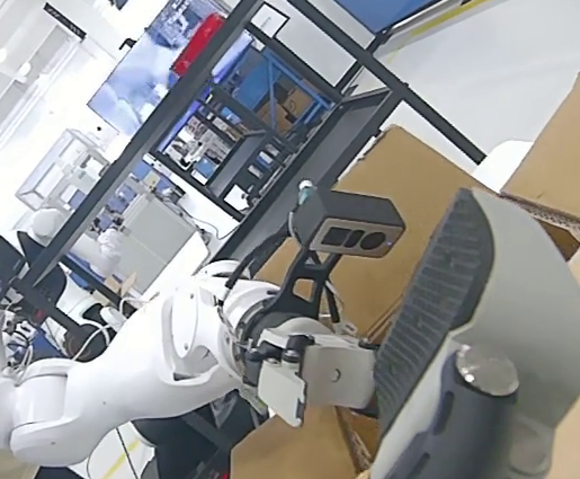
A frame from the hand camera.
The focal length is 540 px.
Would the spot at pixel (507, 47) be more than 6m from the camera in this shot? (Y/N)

N.

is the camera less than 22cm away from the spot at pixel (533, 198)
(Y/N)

N.

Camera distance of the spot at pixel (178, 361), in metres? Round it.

0.48m.

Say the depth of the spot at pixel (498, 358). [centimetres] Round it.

Maybe 9cm.

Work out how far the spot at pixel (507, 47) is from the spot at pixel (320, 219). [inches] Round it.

About 105in.

